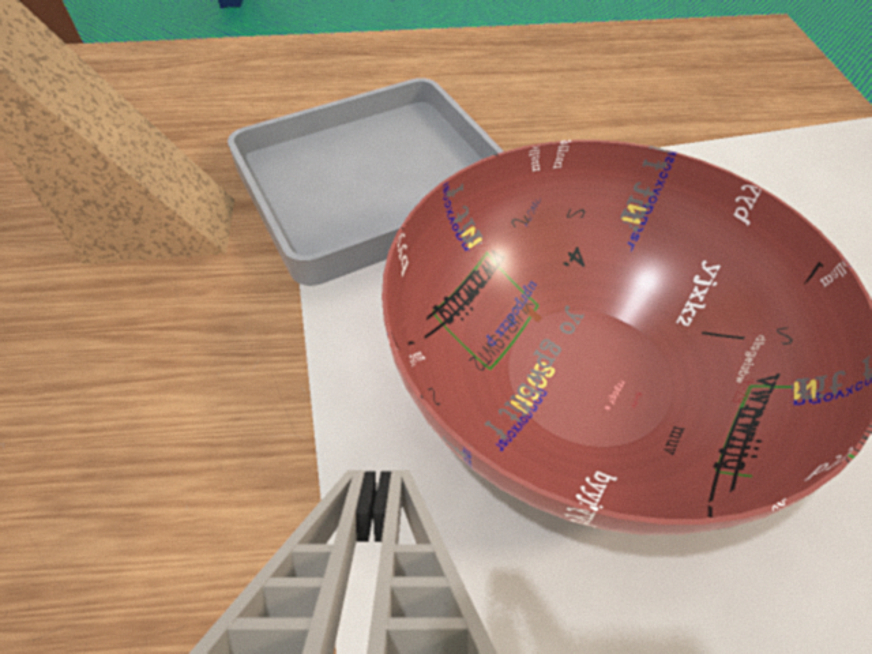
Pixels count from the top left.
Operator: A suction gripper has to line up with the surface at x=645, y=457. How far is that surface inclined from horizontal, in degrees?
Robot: 28
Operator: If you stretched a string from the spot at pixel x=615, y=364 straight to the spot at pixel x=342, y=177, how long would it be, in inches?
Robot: 9.6
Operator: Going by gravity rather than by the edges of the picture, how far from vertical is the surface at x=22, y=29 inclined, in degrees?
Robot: 27
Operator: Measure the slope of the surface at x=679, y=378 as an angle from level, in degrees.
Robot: 28
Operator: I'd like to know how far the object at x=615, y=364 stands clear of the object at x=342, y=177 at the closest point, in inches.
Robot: 1.6
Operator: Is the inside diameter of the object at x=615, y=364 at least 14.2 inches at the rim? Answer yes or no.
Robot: no
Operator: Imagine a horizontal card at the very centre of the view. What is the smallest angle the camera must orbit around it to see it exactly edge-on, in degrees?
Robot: 53
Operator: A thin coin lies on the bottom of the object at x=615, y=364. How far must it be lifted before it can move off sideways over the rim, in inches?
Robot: 3.0
